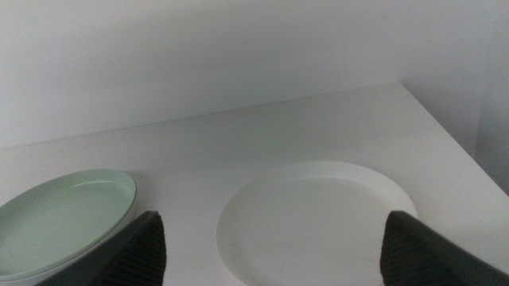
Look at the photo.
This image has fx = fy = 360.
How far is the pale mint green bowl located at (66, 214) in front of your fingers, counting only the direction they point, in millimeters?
288
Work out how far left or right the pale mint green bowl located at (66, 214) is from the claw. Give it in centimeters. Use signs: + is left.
24.0
